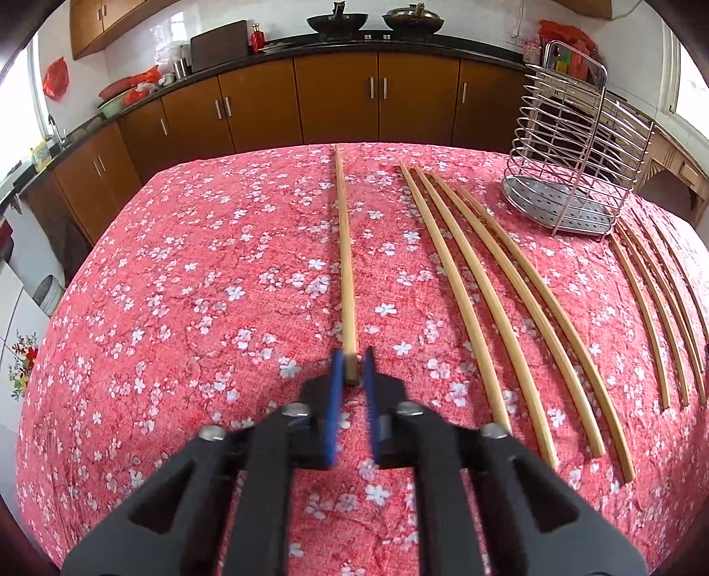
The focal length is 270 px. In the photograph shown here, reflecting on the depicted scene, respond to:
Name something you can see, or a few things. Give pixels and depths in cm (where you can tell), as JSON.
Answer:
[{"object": "red floral tablecloth", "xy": [177, 309], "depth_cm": 15.1}, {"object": "wire cutlery rack", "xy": [576, 178]}]

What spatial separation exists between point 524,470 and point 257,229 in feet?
0.693

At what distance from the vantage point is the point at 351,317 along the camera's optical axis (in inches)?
5.62

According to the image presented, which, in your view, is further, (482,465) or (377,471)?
(377,471)

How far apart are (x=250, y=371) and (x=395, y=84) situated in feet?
4.269

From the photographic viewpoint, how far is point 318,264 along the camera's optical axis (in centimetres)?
17.1

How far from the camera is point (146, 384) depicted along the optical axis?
0.118 metres

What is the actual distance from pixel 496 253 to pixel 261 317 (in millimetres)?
155

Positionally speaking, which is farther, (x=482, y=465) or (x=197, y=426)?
(x=197, y=426)

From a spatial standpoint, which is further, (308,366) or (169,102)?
(169,102)

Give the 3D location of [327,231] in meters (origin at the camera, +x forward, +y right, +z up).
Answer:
(0.192, -0.019, 0.041)

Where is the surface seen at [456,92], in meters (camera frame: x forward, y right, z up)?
(0.972, 0.478, 0.912)

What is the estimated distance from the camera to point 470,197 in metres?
0.211

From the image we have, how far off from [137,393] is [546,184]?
0.387 m

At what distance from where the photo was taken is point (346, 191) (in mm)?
225

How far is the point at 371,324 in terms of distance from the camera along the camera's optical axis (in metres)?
0.143

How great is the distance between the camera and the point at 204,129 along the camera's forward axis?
3.589 feet

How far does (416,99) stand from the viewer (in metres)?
1.024
